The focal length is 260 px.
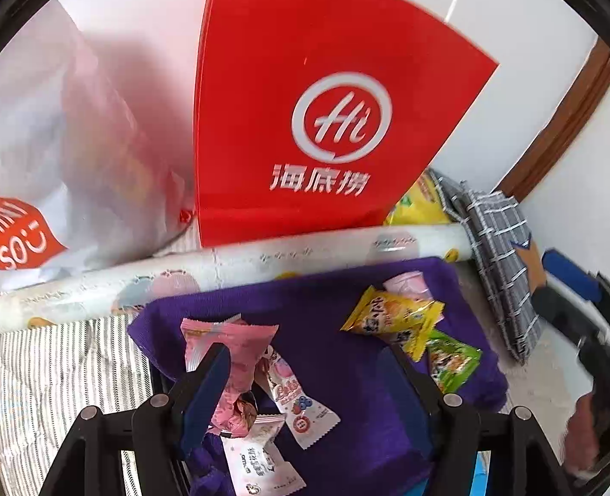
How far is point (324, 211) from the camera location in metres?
0.275

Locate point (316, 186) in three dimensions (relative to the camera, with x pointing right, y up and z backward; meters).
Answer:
(0.010, 0.059, -0.247)

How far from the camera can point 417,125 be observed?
20.6 cm

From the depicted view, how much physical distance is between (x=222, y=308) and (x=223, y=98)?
16.2 cm

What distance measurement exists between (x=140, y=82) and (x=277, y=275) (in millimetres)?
240

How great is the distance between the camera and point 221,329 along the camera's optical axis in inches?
6.51

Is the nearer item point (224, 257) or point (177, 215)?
point (224, 257)

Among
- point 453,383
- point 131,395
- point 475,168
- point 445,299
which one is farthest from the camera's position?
point 475,168

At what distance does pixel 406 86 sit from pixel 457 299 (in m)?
0.246

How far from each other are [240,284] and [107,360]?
0.474 ft

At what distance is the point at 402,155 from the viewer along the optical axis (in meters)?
0.234

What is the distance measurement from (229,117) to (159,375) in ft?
0.628

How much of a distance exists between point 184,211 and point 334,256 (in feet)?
0.582

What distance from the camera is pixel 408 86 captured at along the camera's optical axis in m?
0.172

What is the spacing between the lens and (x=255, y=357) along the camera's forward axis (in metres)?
0.159

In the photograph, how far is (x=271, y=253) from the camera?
0.228 metres

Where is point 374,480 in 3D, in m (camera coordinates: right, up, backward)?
(0.059, -0.191, -0.151)

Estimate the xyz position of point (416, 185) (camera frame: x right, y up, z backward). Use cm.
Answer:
(17.1, 10.1, -37.7)

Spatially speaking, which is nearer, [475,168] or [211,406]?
[211,406]

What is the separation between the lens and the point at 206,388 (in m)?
0.080

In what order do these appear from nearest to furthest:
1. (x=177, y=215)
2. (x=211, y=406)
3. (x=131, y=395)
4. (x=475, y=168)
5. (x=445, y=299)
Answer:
1. (x=211, y=406)
2. (x=131, y=395)
3. (x=177, y=215)
4. (x=445, y=299)
5. (x=475, y=168)

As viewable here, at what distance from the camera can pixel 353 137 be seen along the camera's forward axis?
20.7cm

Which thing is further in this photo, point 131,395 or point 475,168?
point 475,168
